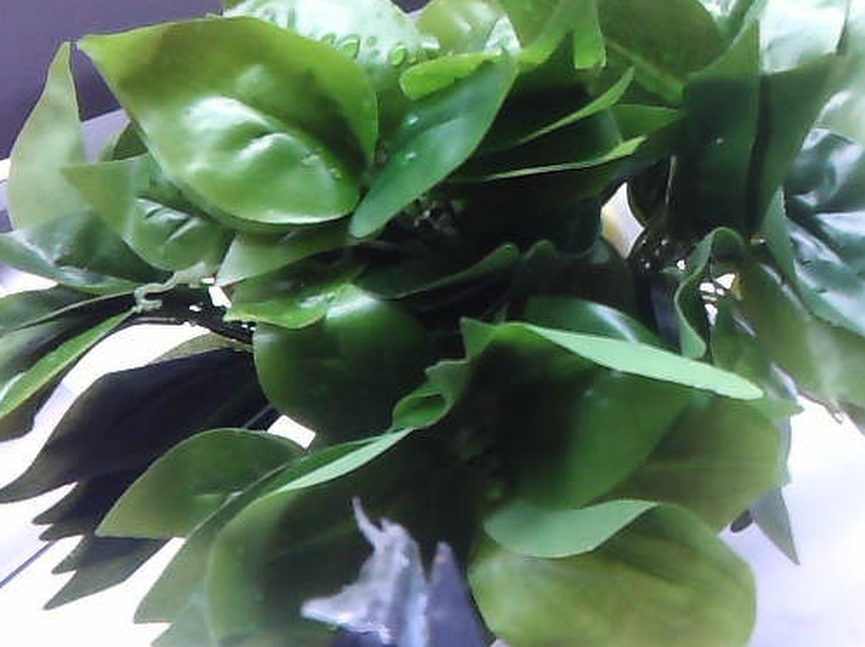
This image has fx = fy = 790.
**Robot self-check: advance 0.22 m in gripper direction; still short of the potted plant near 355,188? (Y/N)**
N

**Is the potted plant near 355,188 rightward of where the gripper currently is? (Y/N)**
N

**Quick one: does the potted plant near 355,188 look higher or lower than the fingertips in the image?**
higher

